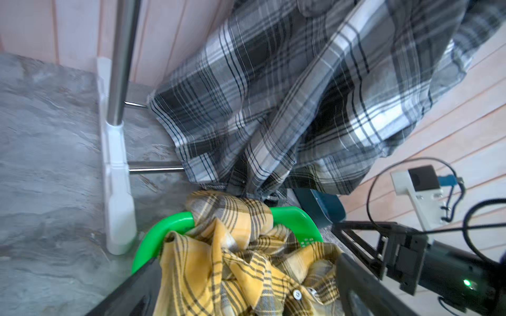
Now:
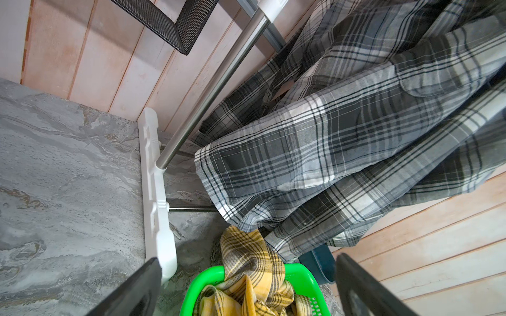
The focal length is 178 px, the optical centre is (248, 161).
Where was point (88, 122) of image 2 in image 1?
[28, 75]
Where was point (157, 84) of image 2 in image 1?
[101, 17]
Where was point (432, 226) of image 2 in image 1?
[457, 153]
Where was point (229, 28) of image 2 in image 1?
out of view
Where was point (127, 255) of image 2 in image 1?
[92, 210]
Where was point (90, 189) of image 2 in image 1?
[39, 146]
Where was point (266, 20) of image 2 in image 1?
out of view
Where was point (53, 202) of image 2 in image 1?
out of view
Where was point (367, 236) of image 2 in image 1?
[378, 175]
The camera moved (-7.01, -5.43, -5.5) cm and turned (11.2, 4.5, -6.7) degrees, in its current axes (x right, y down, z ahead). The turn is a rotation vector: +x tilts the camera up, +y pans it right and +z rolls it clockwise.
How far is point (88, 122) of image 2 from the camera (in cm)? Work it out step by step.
Same point in image 1: (28, 75)
Lens distortion: small
Without the rotation = (28, 75) rotated by (-11.2, -4.5, 6.7) degrees = (22, 83)
Shift in x = 22 − 88 = -66 px
Pixels from centre = 22 − 248 = -226 px
Depth = (focal length × move right − pixels from centre × move ahead) ÷ shift = (178 × (-7.01) − (-226) × (-5.5)) ÷ (-66) = (-1247.78 − 1243) ÷ (-66) = -2490.78 ÷ (-66) = 37.7 cm
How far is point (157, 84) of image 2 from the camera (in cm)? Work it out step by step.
Same point in image 1: (101, 17)
Lens distortion: small, but non-square pixels can throw off triangulation
Depth by eye ≈ 43.5 cm
